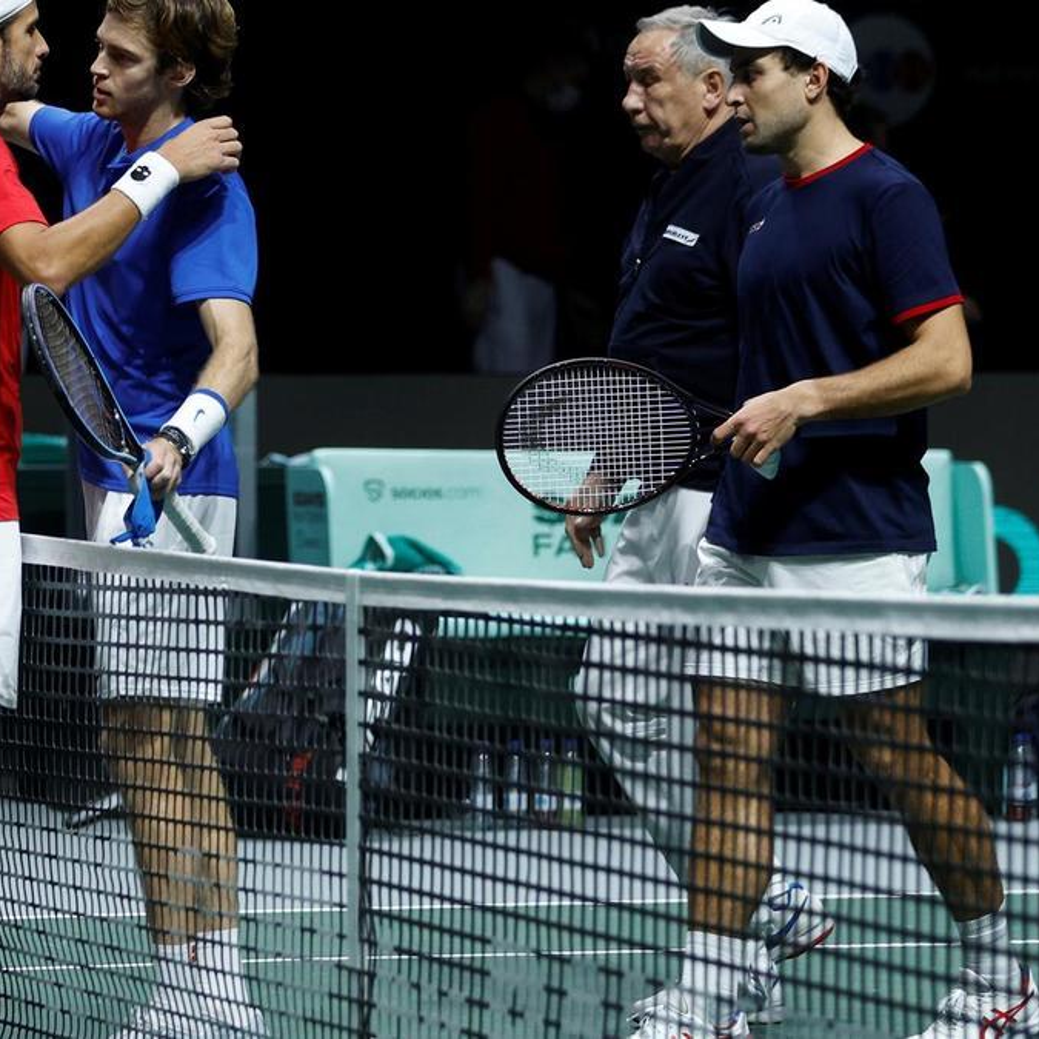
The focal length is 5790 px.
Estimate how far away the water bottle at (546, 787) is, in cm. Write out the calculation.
Edges: (547, 738), (546, 825)
Physical size ≈ 13.6 cm
Size in the image = √((547 - 546)² + (825 - 738)²) = 87 px
Depth = focal length × physical size / size in the image = 5790 × 13.6 / 87 = 905.1 cm
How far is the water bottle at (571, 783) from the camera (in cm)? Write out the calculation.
Edges: (568, 738), (571, 827)
Physical size ≈ 14.0 cm
Size in the image = √((571 - 568)² + (827 - 738)²) = 89 px
Depth = focal length × physical size / size in the image = 5790 × 14.0 / 89 = 910.8 cm
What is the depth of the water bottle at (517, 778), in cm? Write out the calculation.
Edges: (518, 739), (514, 817)
Physical size ≈ 12.3 cm
Size in the image = √((518 - 514)² + (817 - 739)²) = 78 px
Depth = focal length × physical size / size in the image = 5790 × 12.3 / 78 = 913.0 cm
